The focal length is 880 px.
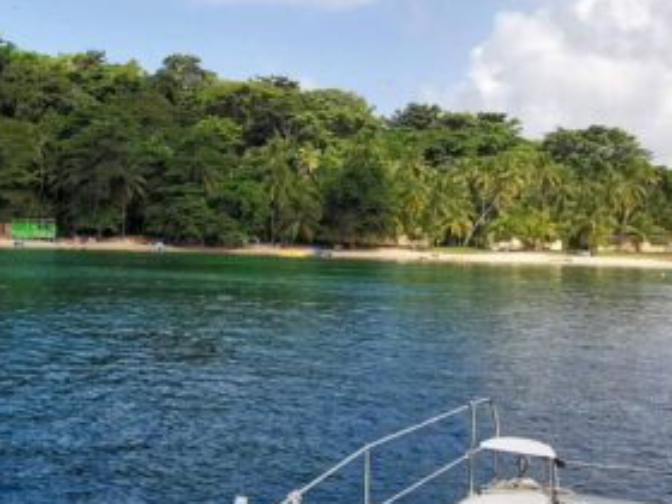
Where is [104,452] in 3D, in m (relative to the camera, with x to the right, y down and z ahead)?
(-4.72, 4.04, 17.55)

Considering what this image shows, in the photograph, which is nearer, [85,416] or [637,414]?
[85,416]

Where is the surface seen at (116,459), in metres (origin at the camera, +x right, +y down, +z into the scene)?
(-4.35, 4.06, 17.10)

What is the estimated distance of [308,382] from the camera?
2713 centimetres

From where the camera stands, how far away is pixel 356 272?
81671 mm

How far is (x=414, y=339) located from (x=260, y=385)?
12.9 metres

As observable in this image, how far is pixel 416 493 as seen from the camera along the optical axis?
16.5m

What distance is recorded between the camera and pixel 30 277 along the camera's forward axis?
5801 centimetres

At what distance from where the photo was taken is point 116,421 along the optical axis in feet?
66.6

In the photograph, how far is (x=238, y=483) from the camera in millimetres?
16272

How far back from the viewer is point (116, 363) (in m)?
28.0

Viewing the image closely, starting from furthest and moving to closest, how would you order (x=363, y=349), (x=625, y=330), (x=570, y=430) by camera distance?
(x=625, y=330)
(x=363, y=349)
(x=570, y=430)

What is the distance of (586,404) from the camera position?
27.0 meters

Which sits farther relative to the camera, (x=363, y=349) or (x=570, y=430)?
(x=363, y=349)

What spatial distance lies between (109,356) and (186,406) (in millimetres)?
7952

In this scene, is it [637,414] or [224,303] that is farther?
[224,303]

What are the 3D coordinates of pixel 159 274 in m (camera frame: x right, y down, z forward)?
(-13.87, 1.79, 67.39)

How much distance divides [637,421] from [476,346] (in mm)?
11939

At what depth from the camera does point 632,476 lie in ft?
63.7

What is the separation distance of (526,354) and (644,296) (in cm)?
3633

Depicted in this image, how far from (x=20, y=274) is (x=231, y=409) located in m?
41.8

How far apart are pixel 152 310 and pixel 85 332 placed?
29.0 ft

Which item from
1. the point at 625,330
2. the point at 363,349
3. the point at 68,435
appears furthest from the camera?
the point at 625,330
